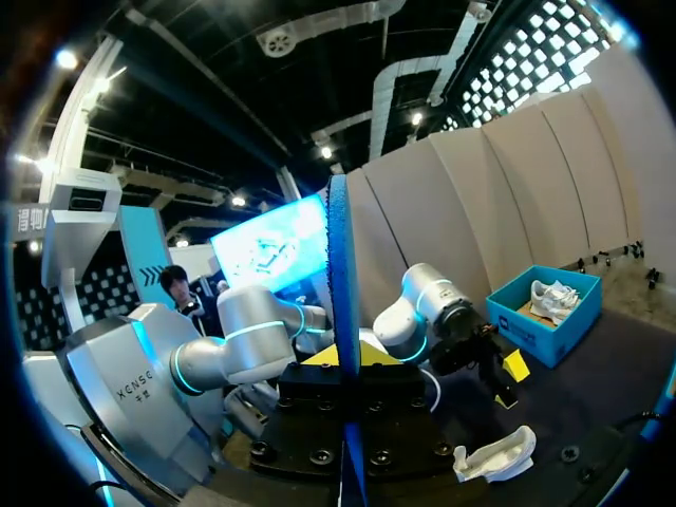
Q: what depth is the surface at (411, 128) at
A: 5.11 meters
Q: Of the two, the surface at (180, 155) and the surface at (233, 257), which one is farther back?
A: the surface at (180, 155)
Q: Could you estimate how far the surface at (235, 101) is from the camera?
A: 2.90 meters
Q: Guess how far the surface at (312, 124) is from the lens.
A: 4.59 meters
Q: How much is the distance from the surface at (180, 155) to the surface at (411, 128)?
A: 5.69 meters
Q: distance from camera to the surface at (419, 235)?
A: 1.88 meters
